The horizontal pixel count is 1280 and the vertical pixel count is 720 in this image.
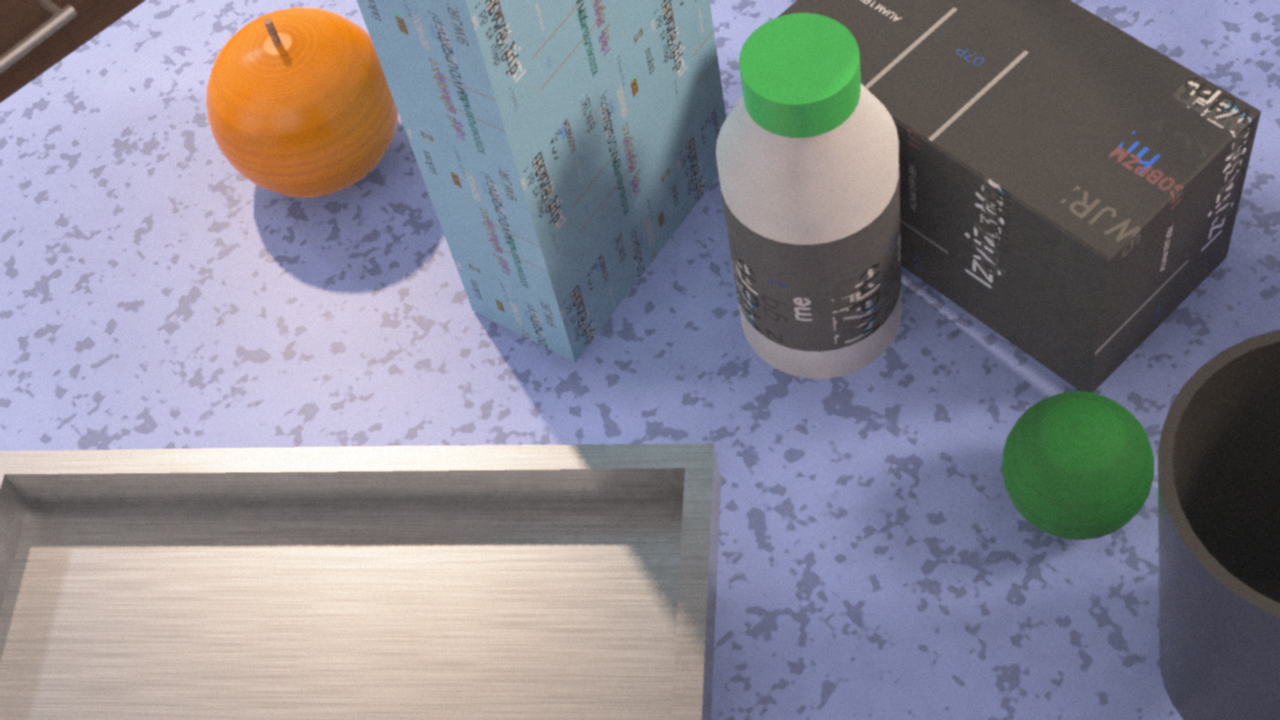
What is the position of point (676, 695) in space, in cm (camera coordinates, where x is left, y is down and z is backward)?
(-0.9, 8.6, -47.1)

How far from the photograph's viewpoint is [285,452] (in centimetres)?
52.6

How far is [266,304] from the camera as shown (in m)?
0.58

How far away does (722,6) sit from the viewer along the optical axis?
623mm

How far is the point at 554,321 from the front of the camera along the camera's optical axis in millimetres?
538

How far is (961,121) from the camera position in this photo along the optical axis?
49.7cm

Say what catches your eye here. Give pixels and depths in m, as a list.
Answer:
- bottle [811,201]: 0.471 m
- box [1051,169]: 0.484 m

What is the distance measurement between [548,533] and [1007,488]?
0.422 feet

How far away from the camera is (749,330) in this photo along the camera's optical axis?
0.54 metres

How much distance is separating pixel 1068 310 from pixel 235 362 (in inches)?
9.96

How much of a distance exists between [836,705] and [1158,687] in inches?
3.28

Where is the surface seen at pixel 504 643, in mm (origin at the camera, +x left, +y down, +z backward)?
(37, 78, -504)

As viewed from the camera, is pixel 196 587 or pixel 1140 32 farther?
pixel 1140 32

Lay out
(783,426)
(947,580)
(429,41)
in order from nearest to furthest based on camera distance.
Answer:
(429,41)
(947,580)
(783,426)

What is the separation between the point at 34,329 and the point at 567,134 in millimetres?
207

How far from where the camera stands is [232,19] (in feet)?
2.13

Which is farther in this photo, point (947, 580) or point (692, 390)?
point (692, 390)

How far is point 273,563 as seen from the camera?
0.53 metres
